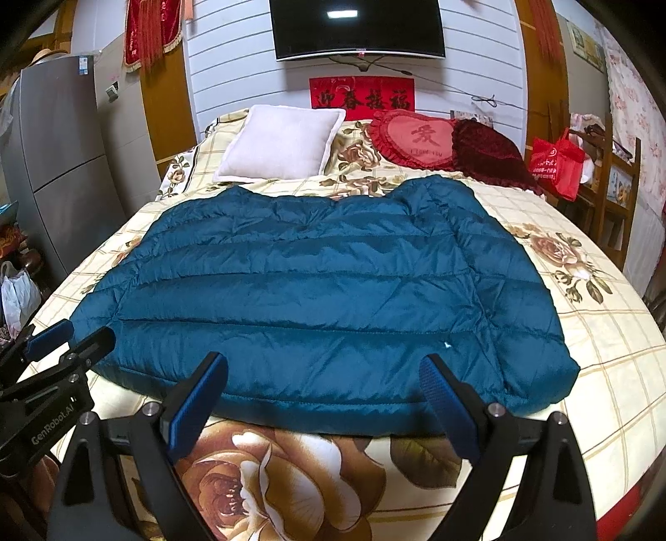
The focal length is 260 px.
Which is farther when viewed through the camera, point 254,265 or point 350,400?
point 254,265

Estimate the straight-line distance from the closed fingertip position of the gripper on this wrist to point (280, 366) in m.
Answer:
0.047

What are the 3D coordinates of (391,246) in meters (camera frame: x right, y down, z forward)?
(0.065, -0.035, 0.230)

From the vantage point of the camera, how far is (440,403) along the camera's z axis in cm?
8.2

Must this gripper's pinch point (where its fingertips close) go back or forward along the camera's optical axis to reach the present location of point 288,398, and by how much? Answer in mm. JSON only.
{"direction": "forward", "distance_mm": 24}

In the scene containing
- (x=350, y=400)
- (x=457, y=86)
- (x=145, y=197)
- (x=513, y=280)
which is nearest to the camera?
(x=350, y=400)

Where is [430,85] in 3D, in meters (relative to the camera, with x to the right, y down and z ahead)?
(0.511, -0.932, 0.836)

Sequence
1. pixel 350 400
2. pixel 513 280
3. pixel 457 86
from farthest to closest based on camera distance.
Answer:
pixel 457 86
pixel 513 280
pixel 350 400

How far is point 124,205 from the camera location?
137.8 centimetres

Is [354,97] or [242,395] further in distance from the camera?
[354,97]

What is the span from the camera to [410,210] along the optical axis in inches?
11.52

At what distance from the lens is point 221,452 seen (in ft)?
0.544

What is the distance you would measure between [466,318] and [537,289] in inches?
2.91

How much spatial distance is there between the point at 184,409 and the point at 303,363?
0.103 meters

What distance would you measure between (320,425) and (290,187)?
66.3 centimetres

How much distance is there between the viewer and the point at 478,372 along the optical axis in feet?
0.481

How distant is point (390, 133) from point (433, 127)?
206 millimetres

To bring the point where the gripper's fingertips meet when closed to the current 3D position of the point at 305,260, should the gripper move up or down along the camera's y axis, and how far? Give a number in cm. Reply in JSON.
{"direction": "up", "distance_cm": 5.8}

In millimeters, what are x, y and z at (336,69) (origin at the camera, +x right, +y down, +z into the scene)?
(70, -990, 861)

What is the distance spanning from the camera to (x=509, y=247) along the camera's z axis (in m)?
0.197

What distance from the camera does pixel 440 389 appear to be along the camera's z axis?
84 mm

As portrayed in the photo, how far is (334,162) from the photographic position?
36.69 inches

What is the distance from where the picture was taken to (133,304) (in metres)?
0.232

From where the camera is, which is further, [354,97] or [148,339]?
[354,97]

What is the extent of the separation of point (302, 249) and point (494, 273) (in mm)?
179

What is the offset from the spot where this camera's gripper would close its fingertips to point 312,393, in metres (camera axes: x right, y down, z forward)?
(-0.007, 0.033, 0.024)

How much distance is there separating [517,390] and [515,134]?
1.430 m
